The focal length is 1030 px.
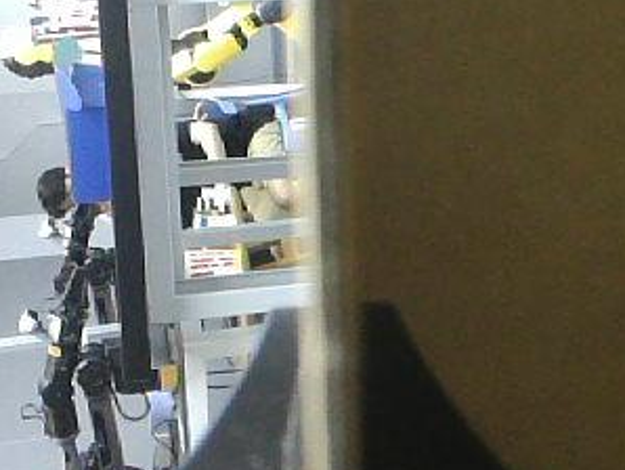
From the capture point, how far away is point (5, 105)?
4178 mm

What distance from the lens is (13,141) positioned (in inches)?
166.81

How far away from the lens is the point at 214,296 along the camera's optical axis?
1777 millimetres

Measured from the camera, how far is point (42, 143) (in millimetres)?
4259

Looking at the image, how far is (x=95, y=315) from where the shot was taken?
1.914 meters

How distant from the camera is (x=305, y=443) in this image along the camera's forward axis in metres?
0.090

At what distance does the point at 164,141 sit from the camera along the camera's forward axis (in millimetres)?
1610

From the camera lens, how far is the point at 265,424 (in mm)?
92

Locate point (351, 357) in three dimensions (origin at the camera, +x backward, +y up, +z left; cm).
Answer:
(-10.4, -1.2, -0.4)

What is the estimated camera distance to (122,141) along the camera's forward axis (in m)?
1.600
